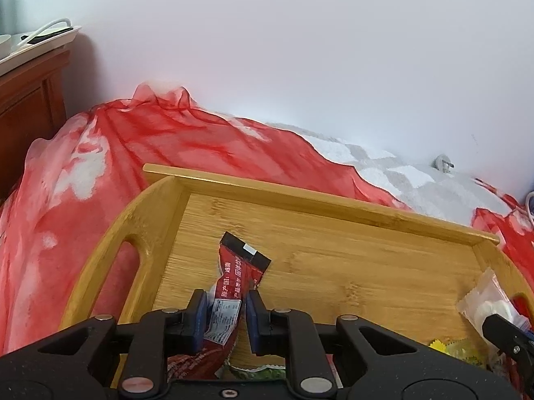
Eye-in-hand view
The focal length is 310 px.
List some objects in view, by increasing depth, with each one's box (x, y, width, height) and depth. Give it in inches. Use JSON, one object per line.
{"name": "red snack packet", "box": [168, 232, 103, 148], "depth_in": 6.7}
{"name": "white plug", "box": [432, 154, 23, 19], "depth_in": 17.6}

